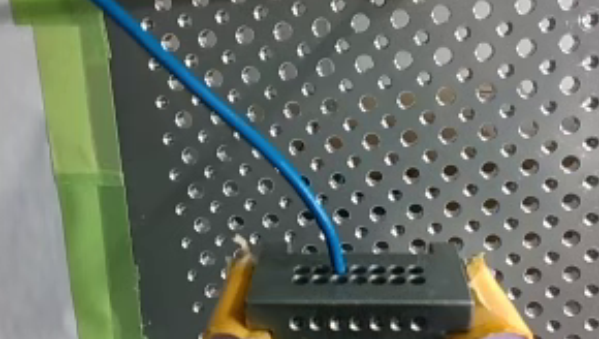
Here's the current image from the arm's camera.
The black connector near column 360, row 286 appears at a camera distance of 11.3 cm.
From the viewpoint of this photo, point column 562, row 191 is 31.4 cm away.
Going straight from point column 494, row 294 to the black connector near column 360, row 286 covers 2.7 cm.
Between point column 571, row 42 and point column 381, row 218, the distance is 13.1 cm.
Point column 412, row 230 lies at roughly 33.3 cm from the camera.
